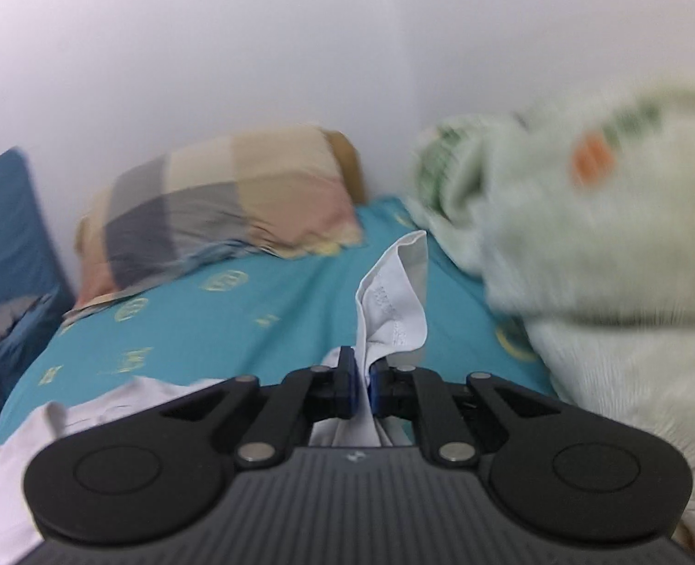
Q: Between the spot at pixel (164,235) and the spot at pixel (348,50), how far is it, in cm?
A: They're about 76.5 centimeters apart.
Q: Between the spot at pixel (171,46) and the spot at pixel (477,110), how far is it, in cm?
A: They're about 90.1 centimeters apart.
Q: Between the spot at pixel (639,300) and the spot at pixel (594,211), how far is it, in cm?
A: They're about 5.6 centimeters apart.
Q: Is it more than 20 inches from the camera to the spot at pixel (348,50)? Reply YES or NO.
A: YES.
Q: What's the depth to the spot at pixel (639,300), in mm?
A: 117 millimeters, roughly.
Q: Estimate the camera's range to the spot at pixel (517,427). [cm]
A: 6.0 centimeters, roughly.
